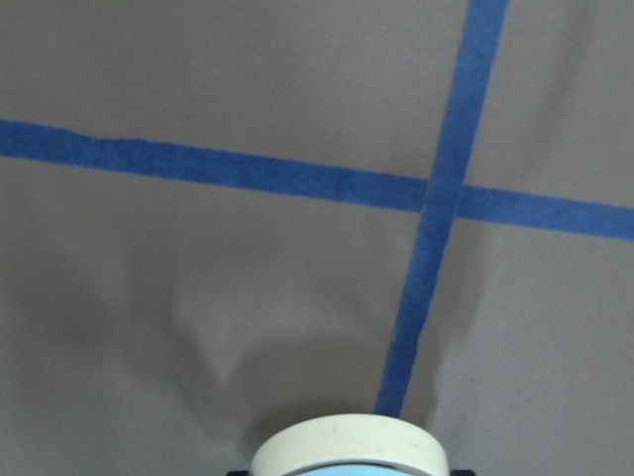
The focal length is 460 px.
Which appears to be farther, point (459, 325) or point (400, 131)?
point (459, 325)

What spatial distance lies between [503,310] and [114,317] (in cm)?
12.6

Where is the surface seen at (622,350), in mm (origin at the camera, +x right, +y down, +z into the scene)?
(104, 38, 156)

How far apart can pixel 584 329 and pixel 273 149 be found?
0.119m

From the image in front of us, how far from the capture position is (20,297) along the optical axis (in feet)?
0.469

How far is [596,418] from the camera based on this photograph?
0.548ft

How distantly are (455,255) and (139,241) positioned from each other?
3.78 inches

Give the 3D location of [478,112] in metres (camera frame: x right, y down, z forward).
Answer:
(0.045, -0.035, 0.127)

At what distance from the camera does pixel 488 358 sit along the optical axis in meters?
0.157

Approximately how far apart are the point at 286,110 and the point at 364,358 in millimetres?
84

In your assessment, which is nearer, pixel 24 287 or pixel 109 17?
pixel 109 17

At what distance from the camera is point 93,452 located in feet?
0.546

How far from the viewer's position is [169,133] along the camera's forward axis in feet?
0.414

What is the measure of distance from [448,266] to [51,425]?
0.148 meters

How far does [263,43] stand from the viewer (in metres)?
0.117

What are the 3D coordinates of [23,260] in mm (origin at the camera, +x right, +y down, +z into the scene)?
(-88, 6, 138)

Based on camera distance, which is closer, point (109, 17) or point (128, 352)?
point (109, 17)

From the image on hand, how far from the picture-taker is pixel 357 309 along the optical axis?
0.481 feet

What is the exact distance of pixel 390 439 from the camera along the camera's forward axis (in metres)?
0.129

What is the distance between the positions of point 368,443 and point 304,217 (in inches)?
2.59

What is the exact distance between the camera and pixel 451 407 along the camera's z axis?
16.4cm
